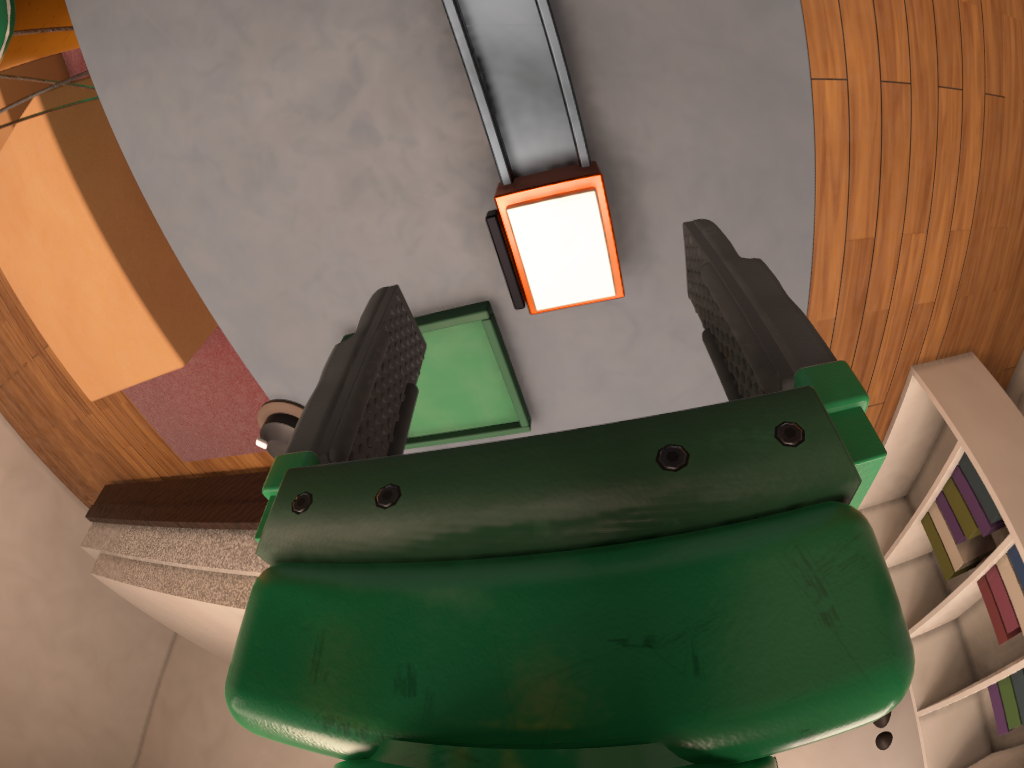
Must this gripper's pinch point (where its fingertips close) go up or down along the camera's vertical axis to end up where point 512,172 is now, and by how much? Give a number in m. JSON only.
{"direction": "up", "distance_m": 0.107}

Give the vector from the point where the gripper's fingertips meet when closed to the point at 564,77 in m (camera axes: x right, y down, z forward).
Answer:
(0.020, -0.149, 0.079)

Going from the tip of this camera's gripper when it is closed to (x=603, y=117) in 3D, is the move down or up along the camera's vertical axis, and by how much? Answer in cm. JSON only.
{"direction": "up", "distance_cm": 14.4}

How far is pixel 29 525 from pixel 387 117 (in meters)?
4.054

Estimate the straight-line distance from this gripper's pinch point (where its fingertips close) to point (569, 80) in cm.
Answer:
17.0

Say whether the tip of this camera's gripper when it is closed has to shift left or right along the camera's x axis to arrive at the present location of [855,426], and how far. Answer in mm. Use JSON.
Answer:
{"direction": "right", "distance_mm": 48}

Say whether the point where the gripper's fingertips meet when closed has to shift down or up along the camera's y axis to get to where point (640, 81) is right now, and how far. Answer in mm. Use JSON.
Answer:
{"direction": "up", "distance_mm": 164}

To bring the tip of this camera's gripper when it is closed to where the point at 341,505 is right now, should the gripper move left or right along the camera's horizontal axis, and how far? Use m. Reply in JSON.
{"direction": "left", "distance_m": 0.039}

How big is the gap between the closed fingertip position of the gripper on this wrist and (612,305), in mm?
226

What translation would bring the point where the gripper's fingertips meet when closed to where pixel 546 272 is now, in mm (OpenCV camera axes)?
(11, -38, 137)

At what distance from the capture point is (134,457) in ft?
6.138

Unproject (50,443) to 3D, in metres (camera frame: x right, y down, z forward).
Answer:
(-3.110, 0.401, 1.951)

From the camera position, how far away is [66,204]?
1.863 ft

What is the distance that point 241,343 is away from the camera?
1.337 ft

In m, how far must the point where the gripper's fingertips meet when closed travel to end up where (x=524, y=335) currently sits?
0.237

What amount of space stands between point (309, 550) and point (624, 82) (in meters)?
0.307

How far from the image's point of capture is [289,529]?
69 mm

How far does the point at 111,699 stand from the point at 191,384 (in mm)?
3354

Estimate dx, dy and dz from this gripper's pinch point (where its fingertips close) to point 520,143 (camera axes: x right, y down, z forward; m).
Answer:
(-0.005, -0.124, 0.121)

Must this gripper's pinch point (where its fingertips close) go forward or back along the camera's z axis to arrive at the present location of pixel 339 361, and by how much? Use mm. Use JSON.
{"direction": "back", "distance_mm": 28}
